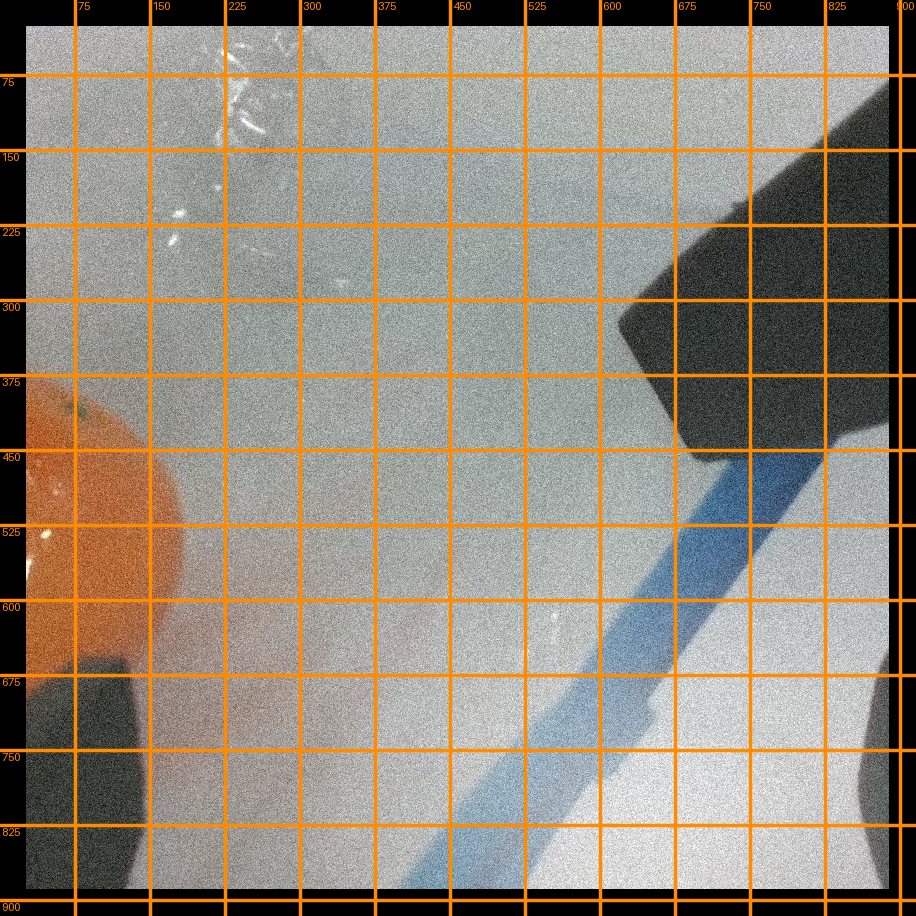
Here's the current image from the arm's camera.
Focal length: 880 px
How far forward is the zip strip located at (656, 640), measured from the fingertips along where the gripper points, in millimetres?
107
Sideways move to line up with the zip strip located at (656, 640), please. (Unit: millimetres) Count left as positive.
-48
